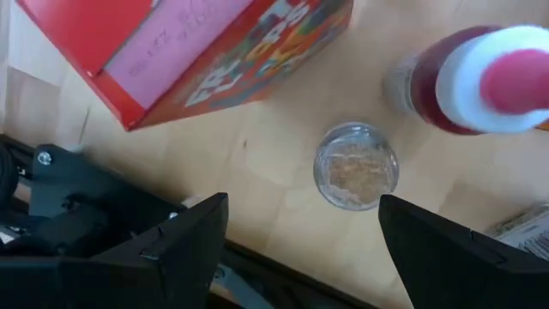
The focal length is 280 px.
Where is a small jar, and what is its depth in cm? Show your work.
Pixel: (355, 166)
Edge pixels: (322, 195), (385, 139)
Size in pixels = √((385 − 322)² + (195 − 139)²) = 84 px
True size ≈ 3.9 cm
Distance = focal length × true size ÷ size in pixels = 280 × 3.9 ÷ 84 = 13.0 cm
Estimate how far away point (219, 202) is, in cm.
9.5
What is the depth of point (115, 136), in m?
0.209
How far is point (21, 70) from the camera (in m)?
0.210
